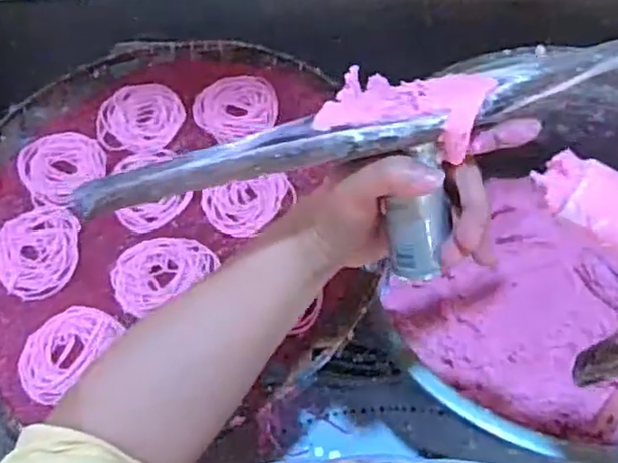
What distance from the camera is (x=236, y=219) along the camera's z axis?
55.8cm

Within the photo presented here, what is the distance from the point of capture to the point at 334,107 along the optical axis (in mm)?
332

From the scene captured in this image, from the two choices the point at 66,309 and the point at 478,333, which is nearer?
the point at 66,309

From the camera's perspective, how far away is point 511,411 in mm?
593

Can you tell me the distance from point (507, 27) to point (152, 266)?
0.481m

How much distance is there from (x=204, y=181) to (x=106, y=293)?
27.1 centimetres

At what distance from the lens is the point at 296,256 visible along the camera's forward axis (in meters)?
0.379

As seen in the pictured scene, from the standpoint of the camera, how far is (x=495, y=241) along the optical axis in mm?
704

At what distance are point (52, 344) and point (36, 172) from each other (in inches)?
6.56

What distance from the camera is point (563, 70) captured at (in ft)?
1.104

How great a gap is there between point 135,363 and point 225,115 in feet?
1.007

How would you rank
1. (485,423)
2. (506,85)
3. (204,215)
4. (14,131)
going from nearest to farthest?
1. (506,85)
2. (485,423)
3. (204,215)
4. (14,131)

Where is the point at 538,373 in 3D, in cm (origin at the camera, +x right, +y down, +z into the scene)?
(21.2, 13.1, 61.4)

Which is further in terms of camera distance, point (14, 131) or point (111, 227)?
point (14, 131)

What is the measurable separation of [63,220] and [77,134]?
0.300ft

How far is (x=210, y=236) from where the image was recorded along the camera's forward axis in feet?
1.814

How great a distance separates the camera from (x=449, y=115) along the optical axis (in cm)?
30.6

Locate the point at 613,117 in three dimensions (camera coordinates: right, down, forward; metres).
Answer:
(0.334, -0.125, 0.720)

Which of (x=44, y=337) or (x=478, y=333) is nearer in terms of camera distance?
(x=44, y=337)

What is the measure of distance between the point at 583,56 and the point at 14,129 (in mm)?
508

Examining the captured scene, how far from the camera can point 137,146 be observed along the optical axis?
60.3 cm

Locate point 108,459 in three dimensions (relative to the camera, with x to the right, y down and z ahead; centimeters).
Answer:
(-10.3, 11.7, 34.8)

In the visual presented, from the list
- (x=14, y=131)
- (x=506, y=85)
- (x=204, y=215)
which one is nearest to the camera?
(x=506, y=85)
